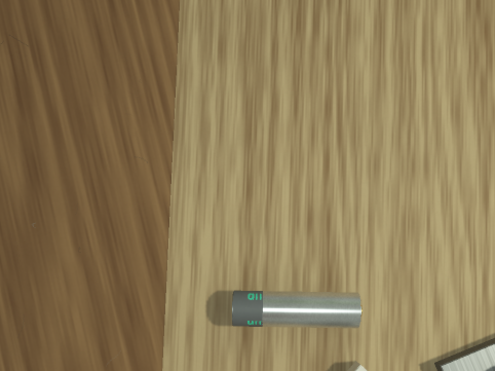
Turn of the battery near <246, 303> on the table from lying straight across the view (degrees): 1 deg
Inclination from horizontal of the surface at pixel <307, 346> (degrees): 0 deg
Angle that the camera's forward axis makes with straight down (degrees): 9 deg
